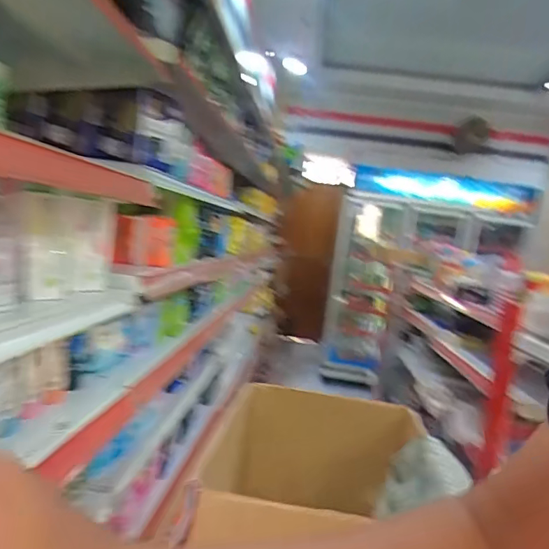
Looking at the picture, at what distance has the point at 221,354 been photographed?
1.680 meters

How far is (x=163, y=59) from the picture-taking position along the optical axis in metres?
0.725

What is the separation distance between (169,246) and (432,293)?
1.528m

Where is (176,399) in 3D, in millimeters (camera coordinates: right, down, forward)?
(-259, 330, 1252)

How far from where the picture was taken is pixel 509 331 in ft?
4.026

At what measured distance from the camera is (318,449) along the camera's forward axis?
2.316 feet

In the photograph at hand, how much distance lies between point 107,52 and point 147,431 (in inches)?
28.98

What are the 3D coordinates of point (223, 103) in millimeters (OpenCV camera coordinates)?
(-127, -422, 1169)

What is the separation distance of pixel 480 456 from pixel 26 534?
52.53 inches

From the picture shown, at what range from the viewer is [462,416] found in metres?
1.579

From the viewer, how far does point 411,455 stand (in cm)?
57.0

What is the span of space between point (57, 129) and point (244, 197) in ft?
4.698

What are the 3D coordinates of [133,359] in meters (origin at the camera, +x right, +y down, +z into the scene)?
(-0.272, 0.164, 0.915)

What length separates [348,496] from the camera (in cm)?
70.5

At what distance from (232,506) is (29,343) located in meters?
0.257

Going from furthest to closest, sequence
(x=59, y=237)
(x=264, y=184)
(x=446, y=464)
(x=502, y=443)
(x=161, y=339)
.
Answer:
(x=264, y=184)
(x=502, y=443)
(x=161, y=339)
(x=59, y=237)
(x=446, y=464)

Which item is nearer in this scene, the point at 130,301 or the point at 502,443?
the point at 130,301

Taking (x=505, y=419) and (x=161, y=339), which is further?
(x=505, y=419)

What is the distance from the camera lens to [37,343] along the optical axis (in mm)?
487

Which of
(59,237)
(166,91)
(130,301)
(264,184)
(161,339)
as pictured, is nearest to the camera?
(59,237)

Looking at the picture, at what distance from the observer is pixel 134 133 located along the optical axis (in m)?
0.768

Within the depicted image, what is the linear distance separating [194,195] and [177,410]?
22.90 inches

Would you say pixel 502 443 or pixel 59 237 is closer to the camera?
pixel 59 237
